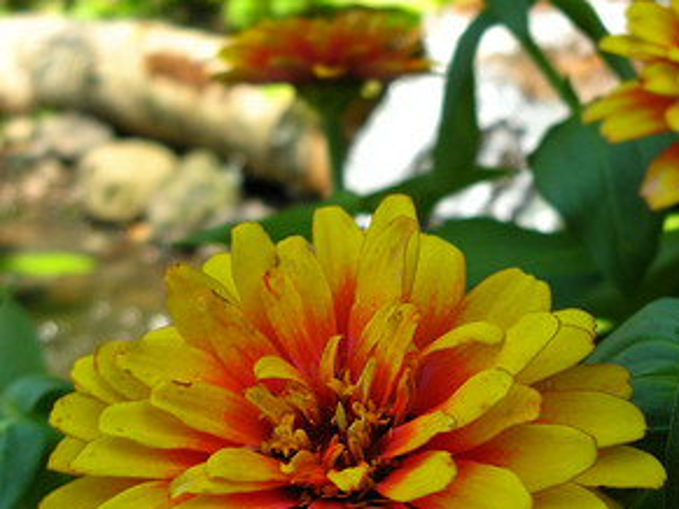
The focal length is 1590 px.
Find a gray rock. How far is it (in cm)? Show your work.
Position in the image: (124, 178)
Edge pixels: (85, 204), (169, 150)
Size in the image = √((169 - 85)² + (204 - 150)²) = 100 px
Real size ≈ 6.9 cm
Depth = focal length · real size / size in the image = 1590 · 6.9 / 100 = 109.7 cm
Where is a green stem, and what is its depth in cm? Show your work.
Position in the image: (334, 145)
Edge pixels: (332, 110), (337, 192)
Size in the image = √((337 - 332)² + (192 - 110)²) = 82 px
Real size ≈ 2.0 cm
Depth = focal length · real size / size in the image = 1590 · 2.0 / 82 = 38.8 cm
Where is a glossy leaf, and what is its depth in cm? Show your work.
Position in the image: (600, 197)
Edge pixels: (561, 124), (640, 279)
Size in the image = √((640 - 561)² + (279 - 124)²) = 174 px
Real size ≈ 3.7 cm
Depth = focal length · real size / size in the image = 1590 · 3.7 / 174 = 33.8 cm
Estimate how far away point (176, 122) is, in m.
1.110
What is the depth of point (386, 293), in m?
0.248
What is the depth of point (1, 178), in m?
1.169
